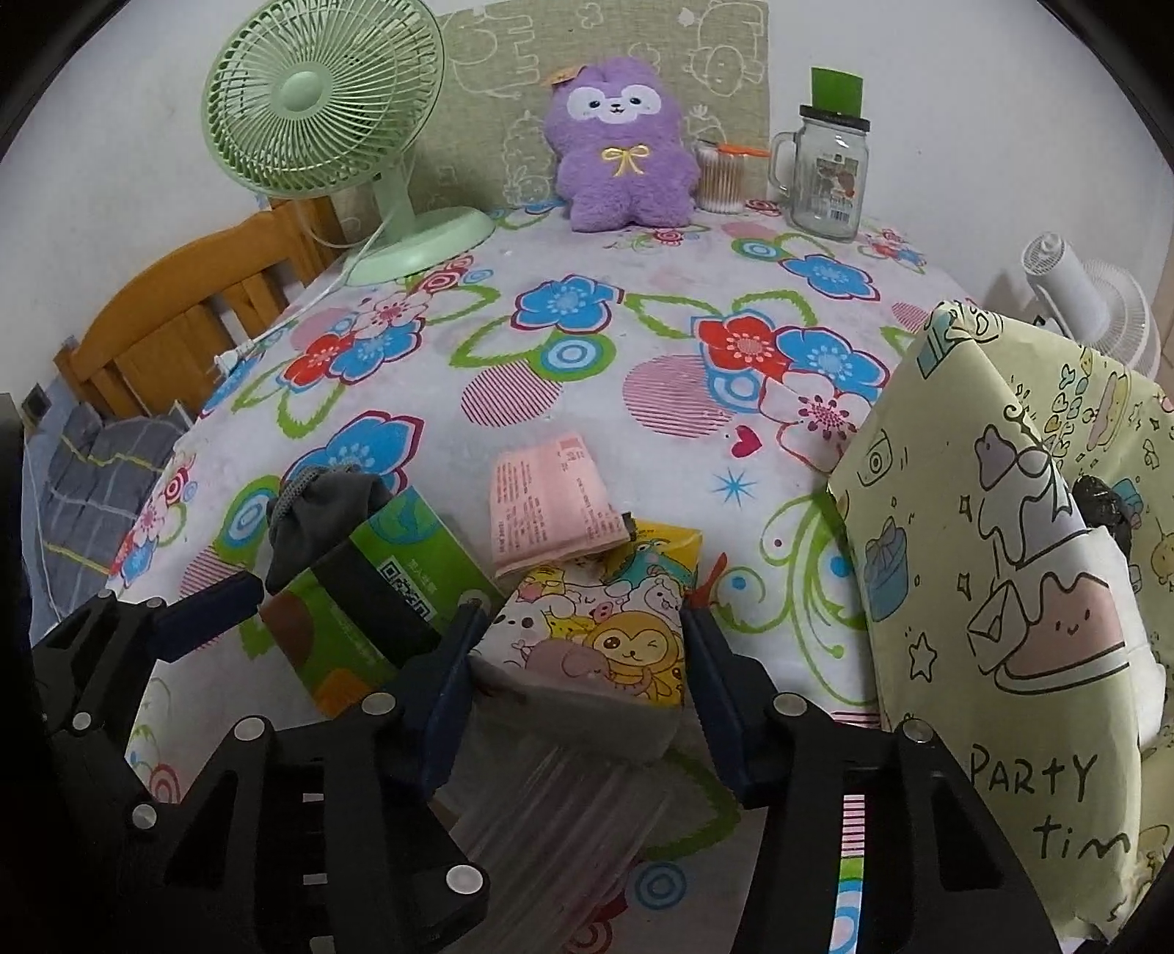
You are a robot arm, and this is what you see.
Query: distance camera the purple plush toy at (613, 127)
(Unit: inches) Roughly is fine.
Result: About 12 in.
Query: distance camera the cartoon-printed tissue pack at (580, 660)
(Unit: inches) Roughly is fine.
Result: About 4 in.
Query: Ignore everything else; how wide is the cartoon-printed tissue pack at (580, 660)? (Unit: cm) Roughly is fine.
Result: I'd say 5 cm.
